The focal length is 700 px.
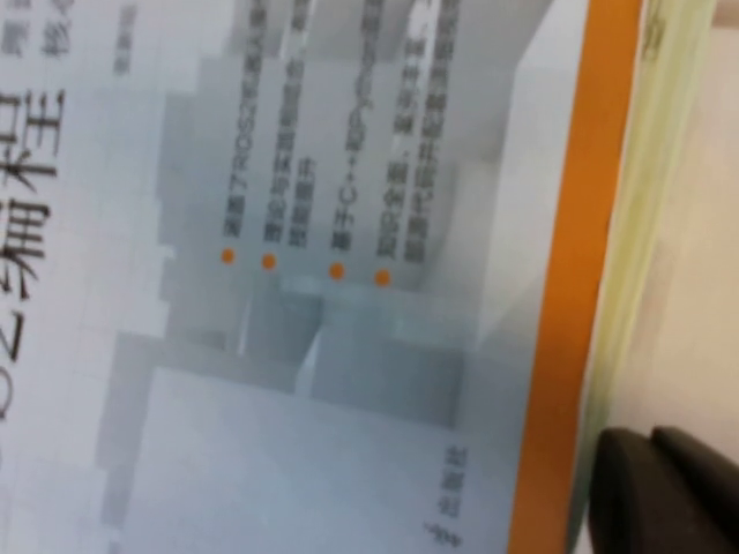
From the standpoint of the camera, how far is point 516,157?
115 millimetres

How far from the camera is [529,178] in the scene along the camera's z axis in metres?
0.11

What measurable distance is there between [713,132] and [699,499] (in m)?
0.09

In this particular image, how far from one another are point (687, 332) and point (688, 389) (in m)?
0.01

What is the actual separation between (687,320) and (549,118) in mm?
58

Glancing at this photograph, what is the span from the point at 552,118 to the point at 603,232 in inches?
0.79

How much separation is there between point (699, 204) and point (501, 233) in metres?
0.06

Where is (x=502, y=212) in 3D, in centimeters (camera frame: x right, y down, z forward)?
(2.2, -1.3, 11.5)

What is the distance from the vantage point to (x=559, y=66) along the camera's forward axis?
0.11 meters

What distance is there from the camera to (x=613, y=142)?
110mm

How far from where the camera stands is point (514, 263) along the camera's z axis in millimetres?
115

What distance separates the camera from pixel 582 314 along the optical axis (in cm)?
11.2

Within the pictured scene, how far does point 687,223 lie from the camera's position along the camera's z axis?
0.478 ft

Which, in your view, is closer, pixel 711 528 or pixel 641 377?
pixel 711 528

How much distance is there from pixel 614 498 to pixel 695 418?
4.8 centimetres

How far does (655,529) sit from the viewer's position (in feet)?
0.28

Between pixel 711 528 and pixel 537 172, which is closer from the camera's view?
pixel 711 528

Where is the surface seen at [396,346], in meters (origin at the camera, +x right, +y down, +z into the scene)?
(0.005, 0.010, 0.122)

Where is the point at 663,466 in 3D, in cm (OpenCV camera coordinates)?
(4.2, 2.5, 10.0)

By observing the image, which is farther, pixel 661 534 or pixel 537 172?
pixel 537 172

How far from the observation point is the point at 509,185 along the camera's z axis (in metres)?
0.12
